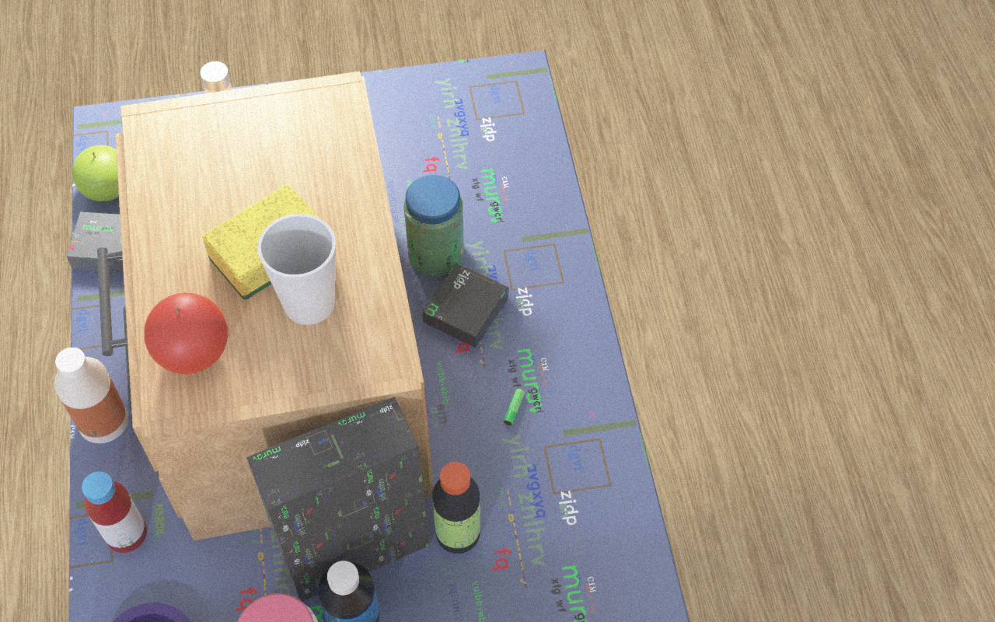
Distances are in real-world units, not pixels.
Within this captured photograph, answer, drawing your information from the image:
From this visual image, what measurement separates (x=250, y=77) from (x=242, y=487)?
1.873 m

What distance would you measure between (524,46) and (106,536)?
77.80 inches

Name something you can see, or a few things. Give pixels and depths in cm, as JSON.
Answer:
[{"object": "jar", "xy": [434, 225], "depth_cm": 149.8}, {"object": "bottle", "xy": [113, 512], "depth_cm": 132.1}]

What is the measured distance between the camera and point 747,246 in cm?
277.3

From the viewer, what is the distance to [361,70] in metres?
3.034

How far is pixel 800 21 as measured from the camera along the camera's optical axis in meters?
3.125

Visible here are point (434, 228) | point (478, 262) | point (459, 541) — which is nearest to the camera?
point (459, 541)

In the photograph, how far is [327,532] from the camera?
4.132ft

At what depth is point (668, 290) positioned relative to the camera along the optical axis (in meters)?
2.713

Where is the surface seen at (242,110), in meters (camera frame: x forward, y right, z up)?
(1.404, -0.274, 0.216)

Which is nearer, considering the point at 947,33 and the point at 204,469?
the point at 204,469

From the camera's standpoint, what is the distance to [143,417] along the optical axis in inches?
47.48

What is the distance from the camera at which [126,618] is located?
133.3cm

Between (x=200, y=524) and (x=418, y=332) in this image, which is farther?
(x=418, y=332)

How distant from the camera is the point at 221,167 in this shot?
4.471ft

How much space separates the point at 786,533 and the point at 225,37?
1721mm

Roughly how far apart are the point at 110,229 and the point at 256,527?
17.04 inches

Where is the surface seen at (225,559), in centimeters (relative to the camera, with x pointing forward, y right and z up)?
(139.3, -29.0, -26.5)
